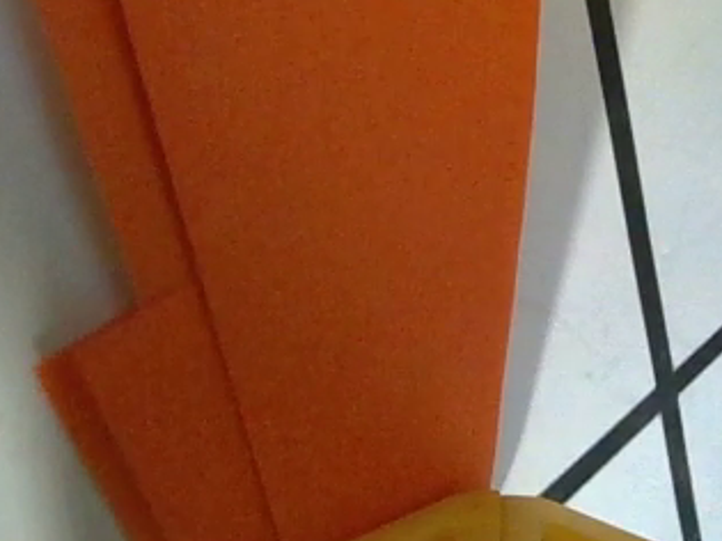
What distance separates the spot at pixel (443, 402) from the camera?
9.0 centimetres
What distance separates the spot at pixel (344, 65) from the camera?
7.6 centimetres
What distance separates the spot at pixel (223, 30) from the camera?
6.9 centimetres
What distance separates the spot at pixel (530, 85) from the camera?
9.0 centimetres
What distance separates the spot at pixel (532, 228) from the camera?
9.5 centimetres
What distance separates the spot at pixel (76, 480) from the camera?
7.1 centimetres
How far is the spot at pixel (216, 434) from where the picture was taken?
7.6 centimetres
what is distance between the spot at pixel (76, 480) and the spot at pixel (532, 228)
5.0 centimetres
